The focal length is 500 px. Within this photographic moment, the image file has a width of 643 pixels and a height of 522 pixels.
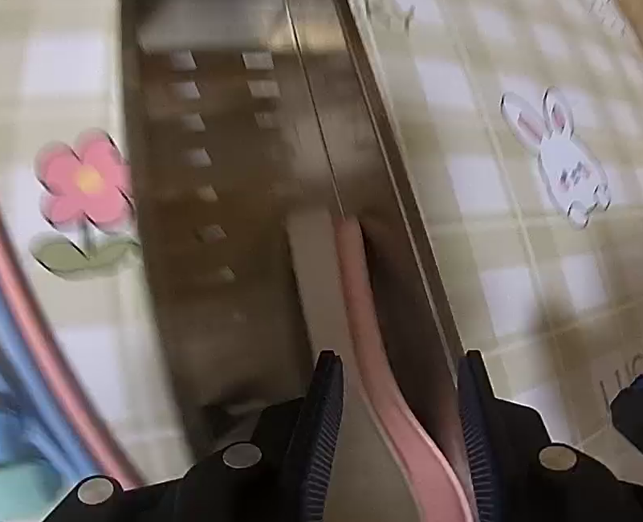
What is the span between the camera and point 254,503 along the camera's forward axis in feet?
0.244

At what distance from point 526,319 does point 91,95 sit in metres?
0.225

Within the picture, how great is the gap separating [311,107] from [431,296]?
10.6cm

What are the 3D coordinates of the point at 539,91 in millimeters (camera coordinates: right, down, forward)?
(144, -114, 295)

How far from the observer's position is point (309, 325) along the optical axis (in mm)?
171

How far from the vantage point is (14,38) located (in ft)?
0.554

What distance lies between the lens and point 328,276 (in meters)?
0.178

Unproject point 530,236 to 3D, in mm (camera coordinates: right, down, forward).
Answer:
(112, -13, 249)

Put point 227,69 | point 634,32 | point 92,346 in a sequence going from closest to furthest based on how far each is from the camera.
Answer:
point 92,346 < point 227,69 < point 634,32

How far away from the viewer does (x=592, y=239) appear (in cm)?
27.1

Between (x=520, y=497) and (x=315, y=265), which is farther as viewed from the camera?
(x=315, y=265)

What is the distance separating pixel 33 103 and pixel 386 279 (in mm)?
157

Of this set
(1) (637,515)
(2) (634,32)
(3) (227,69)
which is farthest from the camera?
(2) (634,32)

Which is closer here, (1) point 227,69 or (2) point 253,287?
(2) point 253,287

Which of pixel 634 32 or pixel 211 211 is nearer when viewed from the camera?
pixel 211 211

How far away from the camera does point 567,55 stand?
0.329 metres

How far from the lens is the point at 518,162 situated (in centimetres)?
26.3

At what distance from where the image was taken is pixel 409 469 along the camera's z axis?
16.0cm

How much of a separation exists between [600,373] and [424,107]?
179 mm

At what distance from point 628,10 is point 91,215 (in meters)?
0.551

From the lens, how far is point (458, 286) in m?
0.220

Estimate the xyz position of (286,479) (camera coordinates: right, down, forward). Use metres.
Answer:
(-0.007, 0.037, 0.079)

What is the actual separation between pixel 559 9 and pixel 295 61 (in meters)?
0.280
